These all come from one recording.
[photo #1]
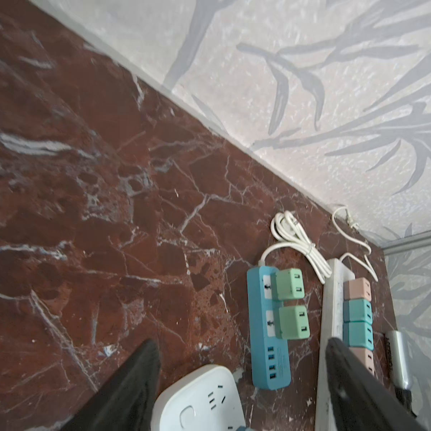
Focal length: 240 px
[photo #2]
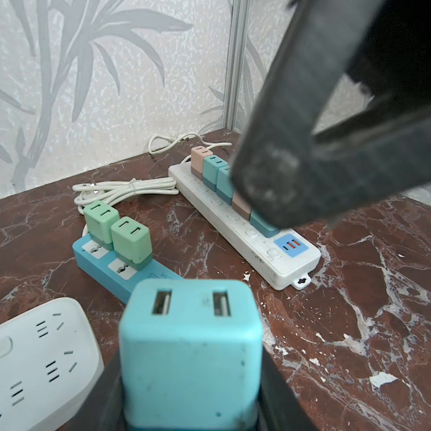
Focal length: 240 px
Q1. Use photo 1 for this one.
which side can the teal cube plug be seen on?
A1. Right.

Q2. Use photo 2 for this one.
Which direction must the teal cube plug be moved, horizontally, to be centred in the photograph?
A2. Right.

